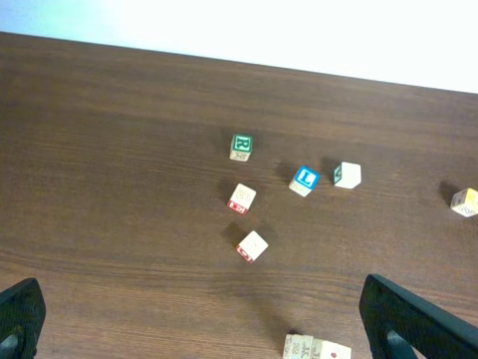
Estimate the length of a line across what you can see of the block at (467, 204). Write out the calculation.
Real span ≈ 4.3 cm
Endpoints: (462, 215), (475, 190)
Span in the image = √((475 − 462)² + (215 − 190)²) = 28 px
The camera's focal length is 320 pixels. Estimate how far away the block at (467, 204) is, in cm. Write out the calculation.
Distance = focal length × real span ÷ span in the image = 320 × 4.3 ÷ 28 = 49.1 cm
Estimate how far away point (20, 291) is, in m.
0.083
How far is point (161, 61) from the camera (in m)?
0.605
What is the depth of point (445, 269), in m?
0.489
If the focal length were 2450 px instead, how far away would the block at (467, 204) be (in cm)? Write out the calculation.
Distance = focal length × real span ÷ span in the image = 2450 × 4.3 ÷ 28 = 376.2 cm
